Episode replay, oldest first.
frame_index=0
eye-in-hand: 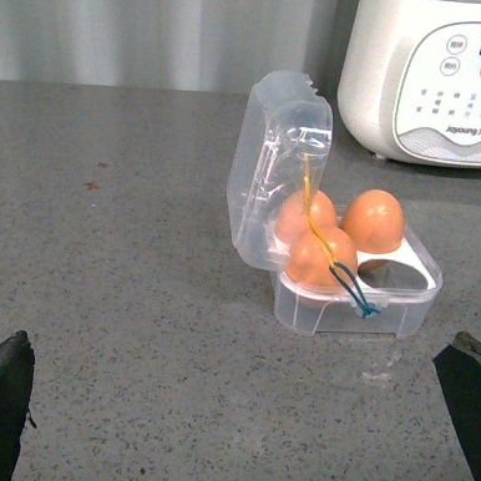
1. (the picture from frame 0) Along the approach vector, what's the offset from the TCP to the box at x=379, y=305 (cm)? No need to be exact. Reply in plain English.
Along the tool axis, the box at x=379, y=305 sits beyond the tool tip by 16 centimeters.
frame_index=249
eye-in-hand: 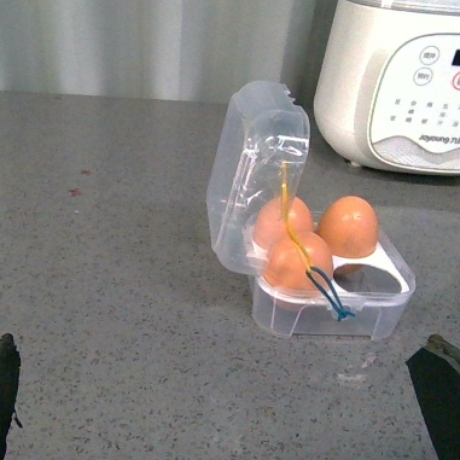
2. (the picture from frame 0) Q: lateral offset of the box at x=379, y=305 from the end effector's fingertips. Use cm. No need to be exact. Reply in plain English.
In the left-right direction, the box at x=379, y=305 is displaced from the claw by 10 centimeters to the right.
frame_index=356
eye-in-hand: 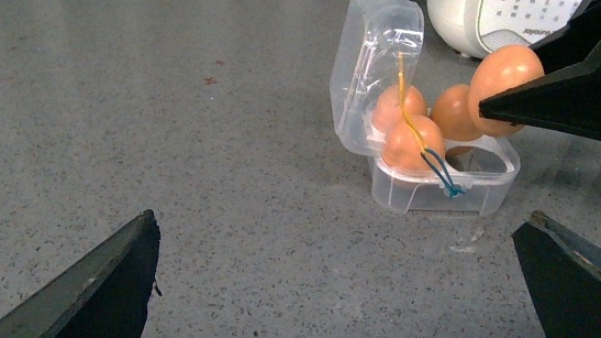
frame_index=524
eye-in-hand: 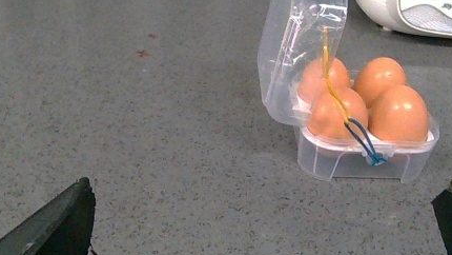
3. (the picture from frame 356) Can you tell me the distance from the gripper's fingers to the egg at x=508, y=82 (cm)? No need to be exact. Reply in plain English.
Measured from the fingertips, the egg at x=508, y=82 is 19 centimeters away.
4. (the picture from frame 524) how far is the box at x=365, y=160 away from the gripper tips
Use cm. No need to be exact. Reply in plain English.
The gap from the gripper tips to the box at x=365, y=160 is around 22 centimeters.
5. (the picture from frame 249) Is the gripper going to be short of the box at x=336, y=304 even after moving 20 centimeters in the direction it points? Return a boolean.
false
